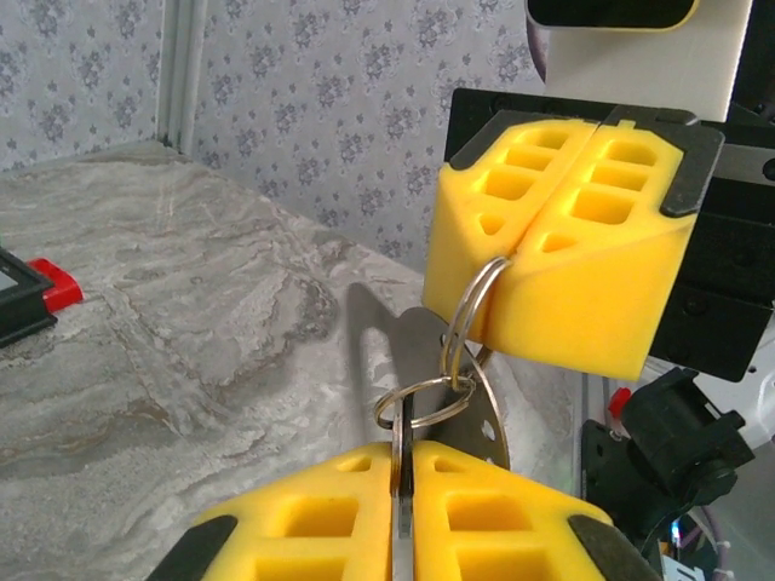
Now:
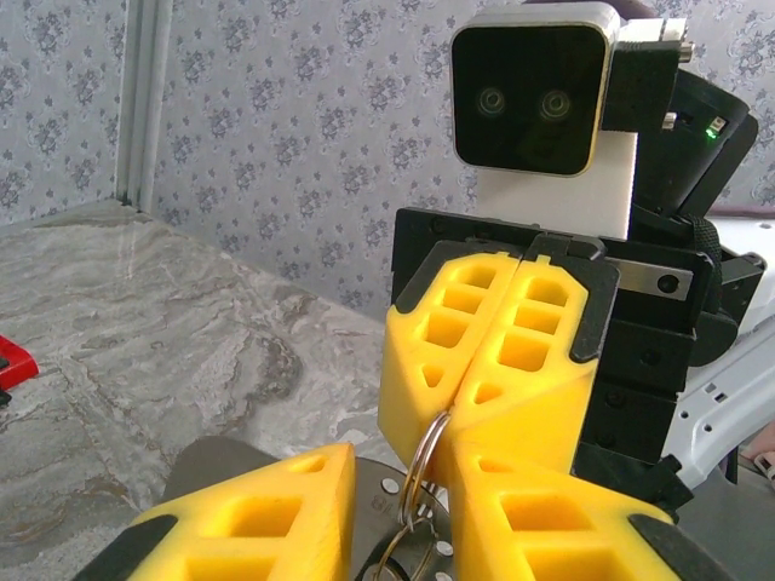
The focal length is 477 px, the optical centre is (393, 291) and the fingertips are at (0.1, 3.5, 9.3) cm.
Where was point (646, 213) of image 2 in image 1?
[744, 113]
